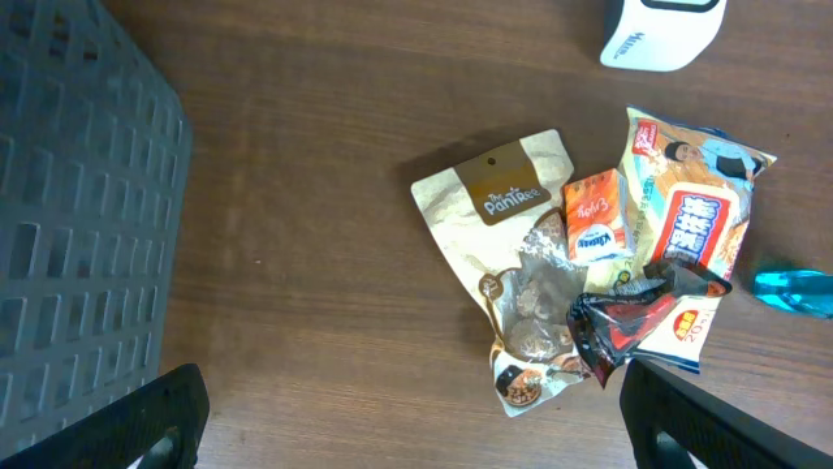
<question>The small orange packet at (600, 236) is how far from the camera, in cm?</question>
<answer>Seen from the camera, the small orange packet at (600, 236) lies at a depth of 35.1cm.</answer>
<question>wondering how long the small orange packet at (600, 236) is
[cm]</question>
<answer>Measured along its longest side, the small orange packet at (600, 236) is about 7.4cm.</answer>
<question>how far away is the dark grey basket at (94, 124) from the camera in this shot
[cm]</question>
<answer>The distance from the camera to the dark grey basket at (94, 124) is 25.1cm.</answer>
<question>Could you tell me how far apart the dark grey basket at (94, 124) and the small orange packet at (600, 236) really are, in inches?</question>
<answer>The distance from the dark grey basket at (94, 124) to the small orange packet at (600, 236) is 14.5in.</answer>
